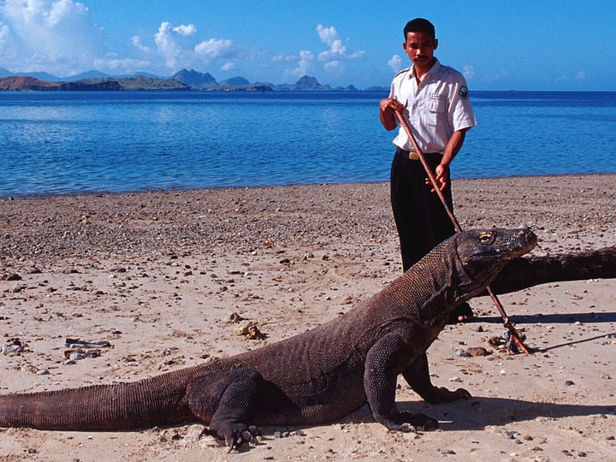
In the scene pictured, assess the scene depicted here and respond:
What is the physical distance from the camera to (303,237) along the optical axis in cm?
1354

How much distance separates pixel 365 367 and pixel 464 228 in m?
9.77

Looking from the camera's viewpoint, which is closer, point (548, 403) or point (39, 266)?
point (548, 403)

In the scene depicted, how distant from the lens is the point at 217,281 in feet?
32.5

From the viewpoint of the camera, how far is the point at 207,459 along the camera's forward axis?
4863 mm

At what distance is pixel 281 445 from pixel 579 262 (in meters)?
5.21

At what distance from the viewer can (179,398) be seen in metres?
5.26

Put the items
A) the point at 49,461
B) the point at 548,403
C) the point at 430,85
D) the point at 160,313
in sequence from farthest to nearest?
1. the point at 160,313
2. the point at 430,85
3. the point at 548,403
4. the point at 49,461

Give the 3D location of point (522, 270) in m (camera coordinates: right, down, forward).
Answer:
(2.34, 0.44, 8.98)

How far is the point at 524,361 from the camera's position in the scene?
6.75 m

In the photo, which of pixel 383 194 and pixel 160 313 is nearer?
pixel 160 313

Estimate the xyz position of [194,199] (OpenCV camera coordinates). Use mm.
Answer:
(-2968, -818, 20825)

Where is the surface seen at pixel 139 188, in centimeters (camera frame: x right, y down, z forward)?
(-555, -140, 2615)

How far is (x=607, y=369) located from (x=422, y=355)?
191 centimetres

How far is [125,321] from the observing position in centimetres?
812

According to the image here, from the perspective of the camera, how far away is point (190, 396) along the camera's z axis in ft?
17.3

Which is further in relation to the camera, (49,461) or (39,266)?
(39,266)

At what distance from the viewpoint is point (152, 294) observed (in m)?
9.26

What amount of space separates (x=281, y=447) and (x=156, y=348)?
8.12 feet

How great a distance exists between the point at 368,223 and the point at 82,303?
7.47 meters

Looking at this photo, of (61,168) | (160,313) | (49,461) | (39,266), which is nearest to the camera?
(49,461)

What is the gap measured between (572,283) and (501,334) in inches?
93.0

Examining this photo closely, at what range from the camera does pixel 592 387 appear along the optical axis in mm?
6096
